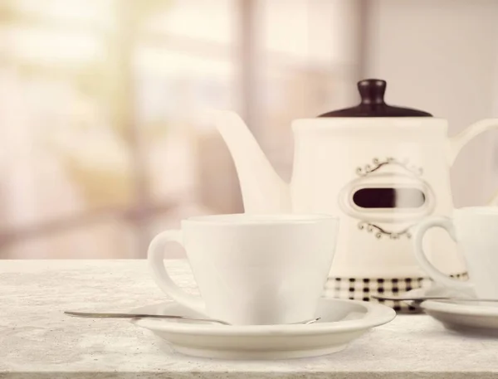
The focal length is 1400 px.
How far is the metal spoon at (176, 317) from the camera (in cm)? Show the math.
Edge pixels: (71, 316), (313, 322)
Actual size parallel to the image plane ≈ 13.5 cm
Apparent size = √((313 − 71)² + (322 − 316)²) = 242 px
Depth = focal length × actual size / apparent size = 1400 × 13.5 / 242 = 78.1 cm
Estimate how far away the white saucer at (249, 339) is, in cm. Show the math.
Edge pixels: (137, 324), (393, 318)
Actual size parallel to the image plane ≈ 13.5 cm
Apparent size = √((393 − 137)² + (324 − 318)²) = 256 px
Depth = focal length × actual size / apparent size = 1400 × 13.5 / 256 = 73.8 cm
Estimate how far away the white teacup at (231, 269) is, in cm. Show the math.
Edge pixels: (147, 259), (332, 261)
Actual size parallel to the image plane ≈ 10.3 cm
Apparent size = √((332 − 147)² + (261 − 259)²) = 185 px
Depth = focal length × actual size / apparent size = 1400 × 10.3 / 185 = 77.9 cm
